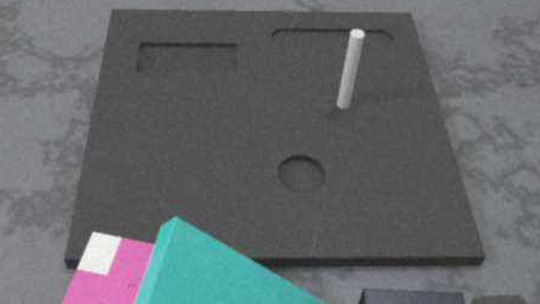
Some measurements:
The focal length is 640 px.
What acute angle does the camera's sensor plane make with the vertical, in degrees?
50
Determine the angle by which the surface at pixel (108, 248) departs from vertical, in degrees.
90
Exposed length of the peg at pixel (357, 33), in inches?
2
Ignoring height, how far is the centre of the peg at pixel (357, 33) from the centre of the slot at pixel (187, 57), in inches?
4
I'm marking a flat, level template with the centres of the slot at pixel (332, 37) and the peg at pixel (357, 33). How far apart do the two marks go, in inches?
2
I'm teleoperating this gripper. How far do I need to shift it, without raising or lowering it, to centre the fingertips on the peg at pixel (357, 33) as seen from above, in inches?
8
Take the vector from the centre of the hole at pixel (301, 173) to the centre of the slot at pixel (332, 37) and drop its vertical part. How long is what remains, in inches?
4
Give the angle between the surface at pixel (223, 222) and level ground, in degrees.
0
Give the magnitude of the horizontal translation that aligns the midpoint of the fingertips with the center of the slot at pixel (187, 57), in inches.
9
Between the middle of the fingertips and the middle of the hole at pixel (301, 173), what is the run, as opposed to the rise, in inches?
6
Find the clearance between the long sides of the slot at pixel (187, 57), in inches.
1
